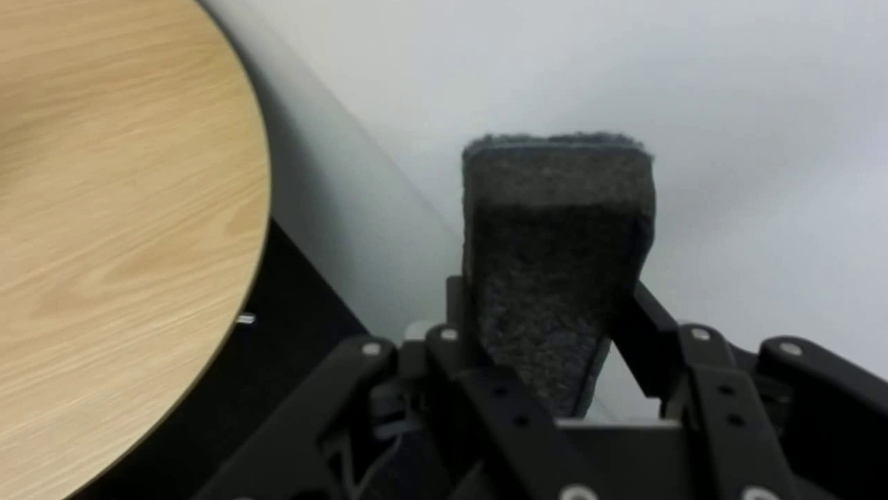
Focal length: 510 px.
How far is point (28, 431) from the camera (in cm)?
46.3
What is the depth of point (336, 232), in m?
0.913
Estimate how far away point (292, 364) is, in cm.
127.2
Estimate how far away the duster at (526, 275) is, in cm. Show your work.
True size ≈ 4.8 cm
Edges: (463, 276), (639, 274)
Size in the image = √((639 − 463)² + (276 − 274)²) = 176 px
Distance = focal length × true size ÷ size in the image = 510 × 4.8 ÷ 176 = 13.9 cm
